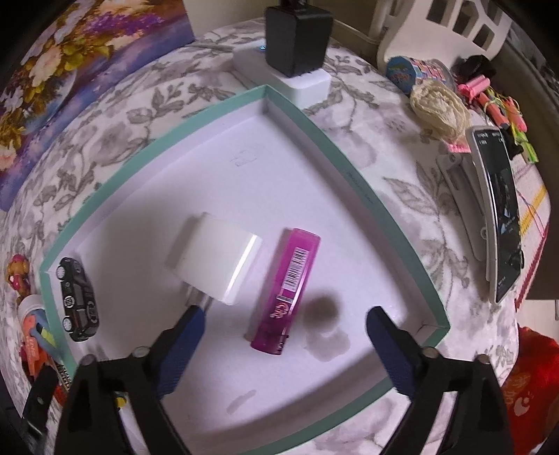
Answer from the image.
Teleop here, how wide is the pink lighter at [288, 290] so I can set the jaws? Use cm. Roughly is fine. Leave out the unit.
2
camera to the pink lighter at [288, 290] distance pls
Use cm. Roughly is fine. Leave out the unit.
13
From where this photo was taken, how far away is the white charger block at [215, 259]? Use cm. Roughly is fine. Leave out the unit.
12
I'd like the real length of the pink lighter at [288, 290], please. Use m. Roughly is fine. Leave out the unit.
0.08
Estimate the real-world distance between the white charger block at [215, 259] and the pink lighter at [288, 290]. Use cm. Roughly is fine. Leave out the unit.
5
